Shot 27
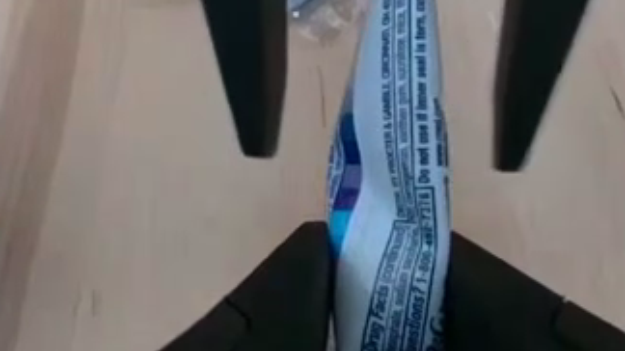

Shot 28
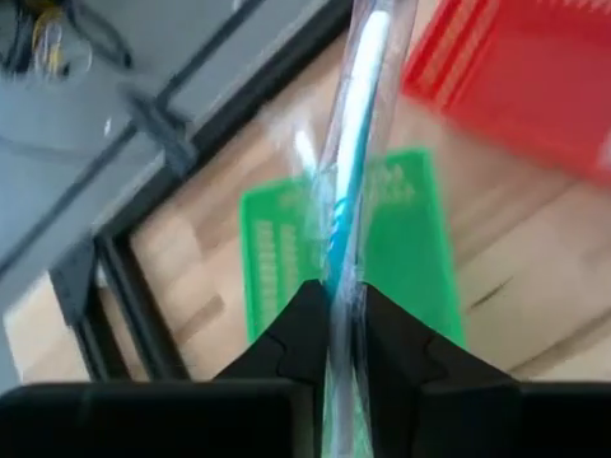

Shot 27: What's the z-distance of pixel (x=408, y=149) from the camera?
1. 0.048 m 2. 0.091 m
2.
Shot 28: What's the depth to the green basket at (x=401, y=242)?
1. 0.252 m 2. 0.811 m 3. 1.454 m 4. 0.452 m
1.
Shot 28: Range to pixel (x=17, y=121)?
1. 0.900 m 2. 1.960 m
2.
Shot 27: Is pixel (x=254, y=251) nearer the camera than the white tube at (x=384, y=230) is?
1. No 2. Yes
1.
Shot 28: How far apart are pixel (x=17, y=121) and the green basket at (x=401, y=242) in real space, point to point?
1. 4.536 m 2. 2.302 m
2.
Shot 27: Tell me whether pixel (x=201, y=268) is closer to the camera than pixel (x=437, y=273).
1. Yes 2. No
2.
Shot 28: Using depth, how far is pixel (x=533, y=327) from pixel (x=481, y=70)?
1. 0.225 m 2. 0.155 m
2.
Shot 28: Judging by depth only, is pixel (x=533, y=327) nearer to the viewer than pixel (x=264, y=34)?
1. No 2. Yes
2.
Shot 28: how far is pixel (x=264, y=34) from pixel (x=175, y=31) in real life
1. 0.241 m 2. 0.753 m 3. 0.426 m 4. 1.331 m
3.
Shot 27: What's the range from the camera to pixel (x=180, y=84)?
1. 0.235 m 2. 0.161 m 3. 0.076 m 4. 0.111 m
1.
